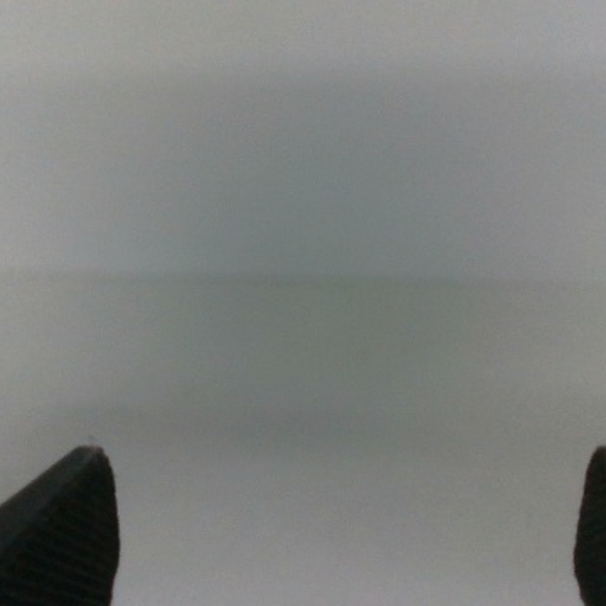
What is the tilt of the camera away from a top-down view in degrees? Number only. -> 54
